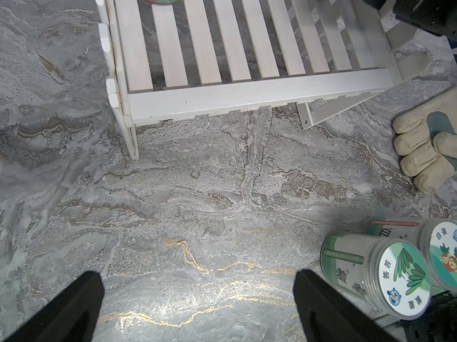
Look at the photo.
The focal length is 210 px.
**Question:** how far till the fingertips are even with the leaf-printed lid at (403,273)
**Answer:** Approximately 106 mm.

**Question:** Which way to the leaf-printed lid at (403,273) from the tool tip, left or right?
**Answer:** right

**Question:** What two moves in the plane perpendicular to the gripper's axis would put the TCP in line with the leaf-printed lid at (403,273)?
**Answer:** Right: 243 mm, down: 133 mm.

